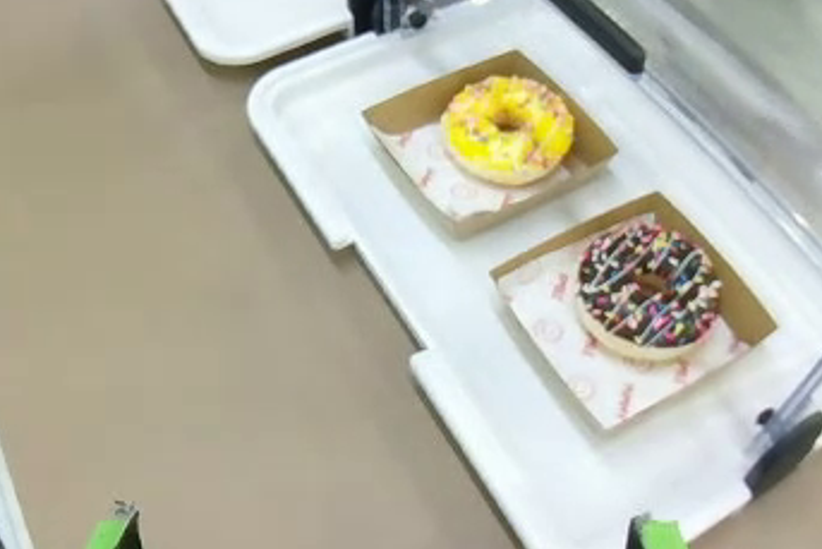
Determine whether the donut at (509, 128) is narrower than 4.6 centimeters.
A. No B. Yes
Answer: A. No
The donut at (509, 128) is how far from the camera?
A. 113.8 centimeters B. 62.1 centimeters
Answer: B. 62.1 centimeters
